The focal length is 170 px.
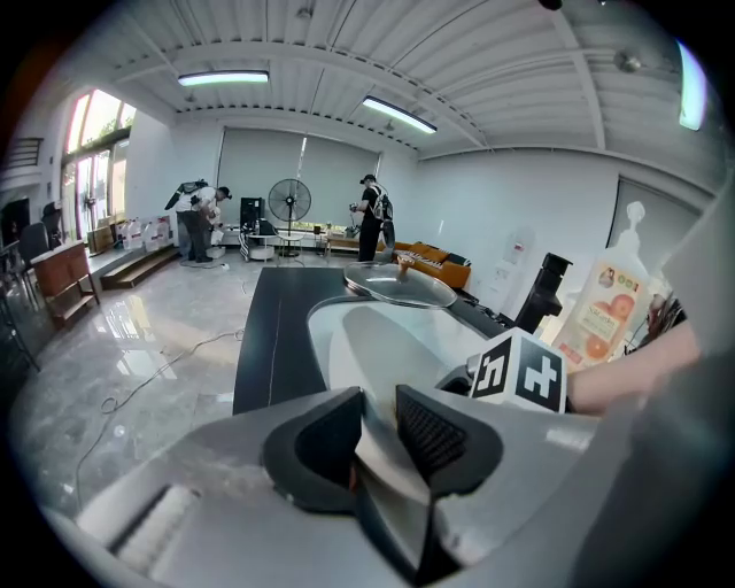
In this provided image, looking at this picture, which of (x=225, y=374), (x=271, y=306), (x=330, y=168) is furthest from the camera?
(x=330, y=168)

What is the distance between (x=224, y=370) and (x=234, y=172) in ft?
12.123

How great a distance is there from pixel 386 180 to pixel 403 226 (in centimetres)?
113.0

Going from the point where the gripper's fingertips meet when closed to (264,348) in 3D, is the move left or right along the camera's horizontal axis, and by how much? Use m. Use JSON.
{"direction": "left", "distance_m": 0.131}

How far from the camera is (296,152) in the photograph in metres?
2.639

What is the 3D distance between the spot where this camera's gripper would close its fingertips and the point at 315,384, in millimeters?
85

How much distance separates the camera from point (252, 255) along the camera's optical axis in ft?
7.836

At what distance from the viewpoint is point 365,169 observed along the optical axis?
323.0cm

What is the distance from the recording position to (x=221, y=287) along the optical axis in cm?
159.4

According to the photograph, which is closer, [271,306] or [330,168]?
[271,306]

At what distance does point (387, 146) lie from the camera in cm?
299.2

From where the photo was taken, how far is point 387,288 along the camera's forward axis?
0.370 meters

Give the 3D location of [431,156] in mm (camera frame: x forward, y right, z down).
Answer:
(2898, 1237, -2949)

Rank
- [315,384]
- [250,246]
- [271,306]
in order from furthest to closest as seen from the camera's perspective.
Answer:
[250,246]
[271,306]
[315,384]

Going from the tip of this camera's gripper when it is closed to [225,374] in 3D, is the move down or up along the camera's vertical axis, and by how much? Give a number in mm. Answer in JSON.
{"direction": "down", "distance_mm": 408}

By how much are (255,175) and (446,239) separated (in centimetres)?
391.1

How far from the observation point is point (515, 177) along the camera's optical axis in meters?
1.771

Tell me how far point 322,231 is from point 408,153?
2.642 metres

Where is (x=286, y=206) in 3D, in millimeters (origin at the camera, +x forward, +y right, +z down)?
(2674, -1504, -1639)

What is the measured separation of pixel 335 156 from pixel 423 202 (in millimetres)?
2089

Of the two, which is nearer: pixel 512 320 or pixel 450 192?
pixel 512 320

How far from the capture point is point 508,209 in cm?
197.2

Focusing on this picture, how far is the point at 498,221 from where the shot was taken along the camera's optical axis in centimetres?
212.6

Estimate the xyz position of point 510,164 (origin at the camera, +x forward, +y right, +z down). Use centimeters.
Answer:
(177.6, 207.2, -200.2)

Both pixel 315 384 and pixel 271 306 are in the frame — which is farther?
pixel 271 306

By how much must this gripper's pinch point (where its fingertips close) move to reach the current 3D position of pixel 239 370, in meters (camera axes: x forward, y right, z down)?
(0.032, -0.141, 0.019)

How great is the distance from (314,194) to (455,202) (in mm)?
2776
